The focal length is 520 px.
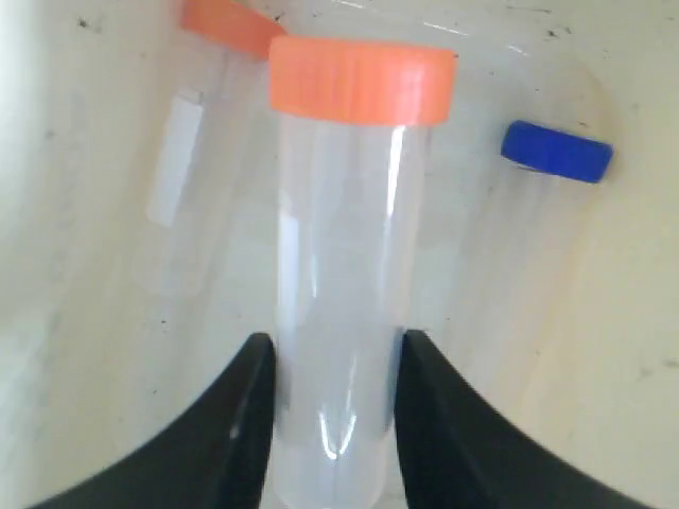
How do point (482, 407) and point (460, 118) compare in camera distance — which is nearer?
point (482, 407)

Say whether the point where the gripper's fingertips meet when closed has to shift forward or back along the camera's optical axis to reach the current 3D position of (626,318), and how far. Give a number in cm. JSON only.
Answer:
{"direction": "forward", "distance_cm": 3.7}

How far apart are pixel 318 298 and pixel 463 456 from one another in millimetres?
38

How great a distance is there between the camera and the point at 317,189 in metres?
0.091

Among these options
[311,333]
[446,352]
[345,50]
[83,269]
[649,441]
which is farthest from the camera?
[446,352]

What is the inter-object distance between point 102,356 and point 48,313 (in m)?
0.056

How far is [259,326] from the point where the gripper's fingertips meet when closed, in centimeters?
10.0

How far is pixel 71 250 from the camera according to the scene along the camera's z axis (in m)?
0.161

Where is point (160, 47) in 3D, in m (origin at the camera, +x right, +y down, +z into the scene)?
(-0.059, -0.061, 0.175)

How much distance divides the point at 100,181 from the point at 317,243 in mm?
102

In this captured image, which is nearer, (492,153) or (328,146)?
(328,146)

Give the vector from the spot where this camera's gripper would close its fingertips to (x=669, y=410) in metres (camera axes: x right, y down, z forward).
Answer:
(0.084, 0.013, 0.013)

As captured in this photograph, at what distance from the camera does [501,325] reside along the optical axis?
211 millimetres

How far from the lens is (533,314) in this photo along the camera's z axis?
20.6cm

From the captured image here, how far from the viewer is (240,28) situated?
0.568ft

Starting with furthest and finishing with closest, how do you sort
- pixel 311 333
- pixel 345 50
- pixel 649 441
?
1. pixel 649 441
2. pixel 311 333
3. pixel 345 50

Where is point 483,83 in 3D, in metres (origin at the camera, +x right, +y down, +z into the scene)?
(0.053, -0.054, 0.192)

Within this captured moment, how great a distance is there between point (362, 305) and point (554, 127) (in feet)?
0.432

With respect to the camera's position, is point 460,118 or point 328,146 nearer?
point 328,146

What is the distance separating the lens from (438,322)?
0.213m

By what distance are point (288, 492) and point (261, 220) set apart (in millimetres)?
112

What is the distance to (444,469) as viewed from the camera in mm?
72

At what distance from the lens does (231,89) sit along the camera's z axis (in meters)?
0.194

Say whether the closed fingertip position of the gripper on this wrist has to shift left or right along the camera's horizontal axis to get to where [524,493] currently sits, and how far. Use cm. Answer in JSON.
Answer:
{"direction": "right", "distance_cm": 2.2}

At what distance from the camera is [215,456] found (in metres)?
0.070

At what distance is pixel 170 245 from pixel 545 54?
0.513 feet

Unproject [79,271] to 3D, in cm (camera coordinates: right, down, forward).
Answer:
(-8.3, 1.3, 17.0)
